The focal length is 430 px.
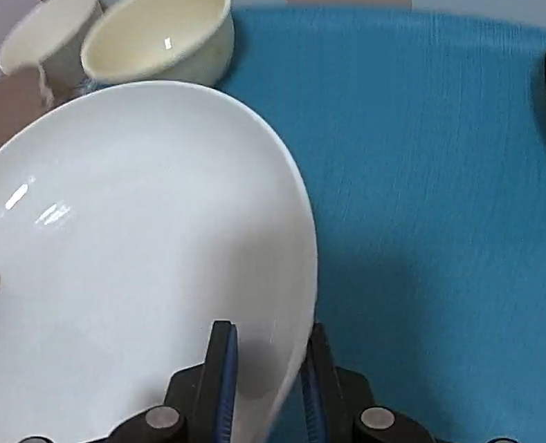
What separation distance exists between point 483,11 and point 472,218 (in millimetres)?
193

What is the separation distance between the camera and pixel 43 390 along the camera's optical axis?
0.493 ft

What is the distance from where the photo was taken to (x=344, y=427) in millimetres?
76

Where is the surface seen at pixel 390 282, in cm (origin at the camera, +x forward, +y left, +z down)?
(22.3, -6.3, 3.2)

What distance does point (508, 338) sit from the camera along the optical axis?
19.4cm

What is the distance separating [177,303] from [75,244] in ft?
0.20

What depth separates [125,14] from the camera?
31.8 cm

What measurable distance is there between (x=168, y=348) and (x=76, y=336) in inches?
1.75

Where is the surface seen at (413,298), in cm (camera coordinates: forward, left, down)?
(21.6, -7.4, 4.1)

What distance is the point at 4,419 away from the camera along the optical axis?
13.9 centimetres

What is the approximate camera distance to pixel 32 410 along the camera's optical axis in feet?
0.47

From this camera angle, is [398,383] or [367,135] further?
[367,135]

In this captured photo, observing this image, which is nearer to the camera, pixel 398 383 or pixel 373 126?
pixel 398 383

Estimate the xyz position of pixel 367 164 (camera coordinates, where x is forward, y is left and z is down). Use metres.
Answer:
(0.260, -0.058, -0.035)

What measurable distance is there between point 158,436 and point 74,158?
153mm

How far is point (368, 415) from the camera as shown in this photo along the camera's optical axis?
77mm

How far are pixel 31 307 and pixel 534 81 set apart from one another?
13.47 inches

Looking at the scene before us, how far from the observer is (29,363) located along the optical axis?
0.16 m

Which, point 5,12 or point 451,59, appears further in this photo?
point 5,12

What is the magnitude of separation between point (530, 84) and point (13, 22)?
3.058 feet

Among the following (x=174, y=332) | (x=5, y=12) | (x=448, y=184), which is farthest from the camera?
(x=5, y=12)

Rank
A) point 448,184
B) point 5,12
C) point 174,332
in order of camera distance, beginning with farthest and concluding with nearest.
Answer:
point 5,12, point 448,184, point 174,332

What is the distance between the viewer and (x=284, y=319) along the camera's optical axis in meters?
0.13
